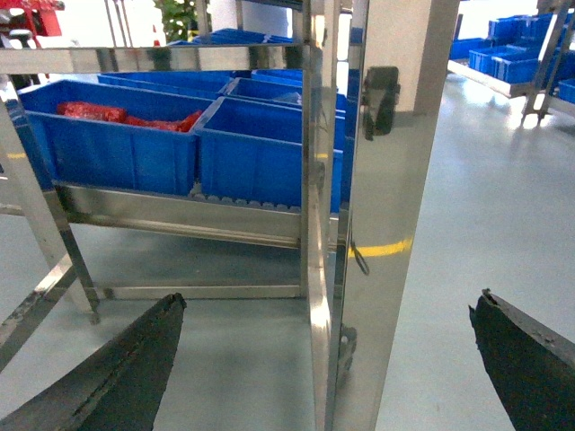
which is nearer, point (95, 330) or point (22, 203)
Of point (95, 330) and point (22, 203), nearest the camera position is point (22, 203).

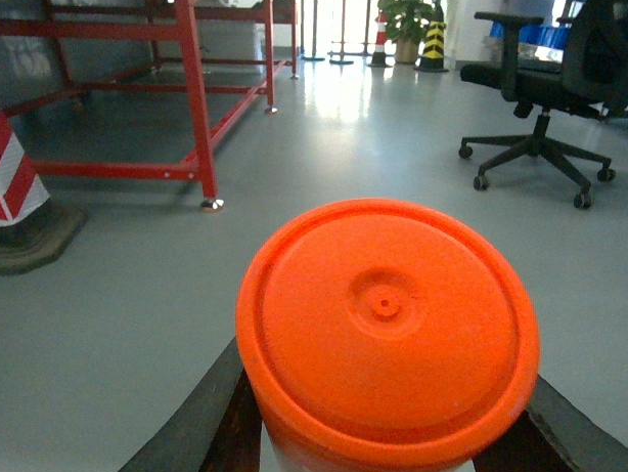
which is nearer, point (218, 205) or the orange lid at (386, 330)
Of point (218, 205) and the orange lid at (386, 330), nearest the camera position is the orange lid at (386, 330).

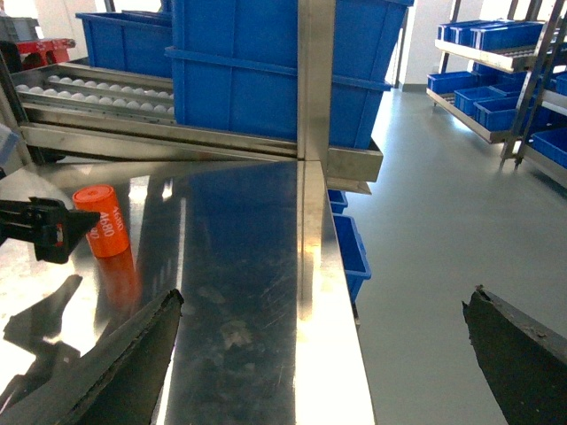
which is nearer, point (301, 115) or point (165, 396)
Of point (301, 115) and point (165, 396), nearest the camera position is point (165, 396).

